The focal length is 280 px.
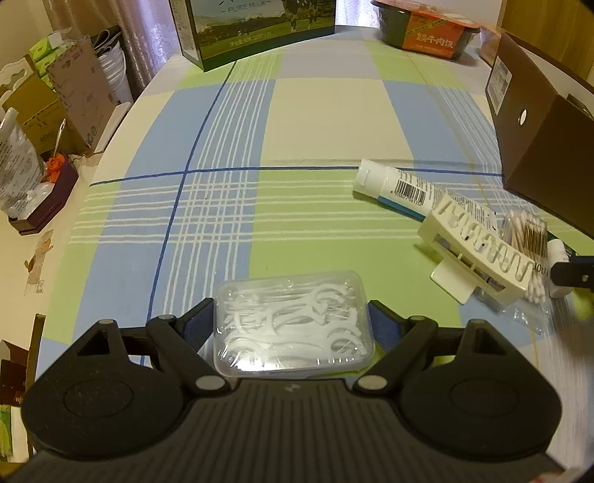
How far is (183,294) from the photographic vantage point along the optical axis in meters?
0.180

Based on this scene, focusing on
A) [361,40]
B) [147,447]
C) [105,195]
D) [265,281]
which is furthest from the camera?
[361,40]

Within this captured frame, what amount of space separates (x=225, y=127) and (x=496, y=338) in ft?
0.946

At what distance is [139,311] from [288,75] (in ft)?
1.079

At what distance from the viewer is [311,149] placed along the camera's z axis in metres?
0.249

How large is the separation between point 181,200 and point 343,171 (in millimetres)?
142

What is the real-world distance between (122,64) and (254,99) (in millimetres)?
1202

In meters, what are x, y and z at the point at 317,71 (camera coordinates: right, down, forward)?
(0.036, -0.225, 0.332)

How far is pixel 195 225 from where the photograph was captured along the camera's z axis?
211mm

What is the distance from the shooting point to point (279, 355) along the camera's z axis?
123mm

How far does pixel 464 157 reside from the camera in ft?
0.787

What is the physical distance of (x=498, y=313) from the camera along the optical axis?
0.511 feet

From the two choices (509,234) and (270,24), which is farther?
(270,24)

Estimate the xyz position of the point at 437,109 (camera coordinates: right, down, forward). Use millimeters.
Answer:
(181, -158, 284)

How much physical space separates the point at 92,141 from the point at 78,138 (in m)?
0.083

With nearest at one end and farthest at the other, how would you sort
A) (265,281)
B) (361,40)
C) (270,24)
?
(265,281)
(270,24)
(361,40)

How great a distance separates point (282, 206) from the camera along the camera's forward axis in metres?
0.216

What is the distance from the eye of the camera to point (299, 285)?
144 mm

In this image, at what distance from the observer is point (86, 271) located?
0.627ft

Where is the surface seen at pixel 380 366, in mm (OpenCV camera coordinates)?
(24, 35, 67)

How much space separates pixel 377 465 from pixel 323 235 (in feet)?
0.560

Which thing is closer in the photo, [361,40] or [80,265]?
[80,265]

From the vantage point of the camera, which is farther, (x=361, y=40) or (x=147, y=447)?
(x=361, y=40)
